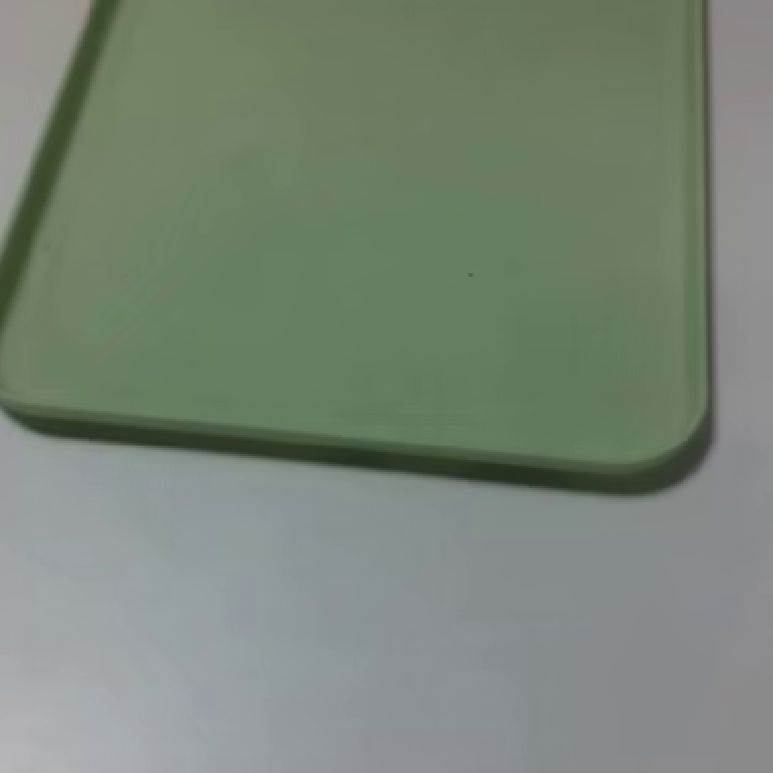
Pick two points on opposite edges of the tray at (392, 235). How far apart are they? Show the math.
Real size ≈ 26.9 cm
Edge pixels: (4, 243), (705, 243)
Size in the image = 705 - 4 = 701 px
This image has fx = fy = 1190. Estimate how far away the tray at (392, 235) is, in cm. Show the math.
Distance from the camera = focal length · real size / size in the image = 1190 · 26.9 / 701 = 45.7 cm
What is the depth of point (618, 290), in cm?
45.3
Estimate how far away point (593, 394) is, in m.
0.427
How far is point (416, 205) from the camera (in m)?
0.478
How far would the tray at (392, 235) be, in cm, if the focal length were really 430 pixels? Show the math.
Distance from the camera = focal length · real size / size in the image = 430 · 26.9 / 701 = 16.5 cm
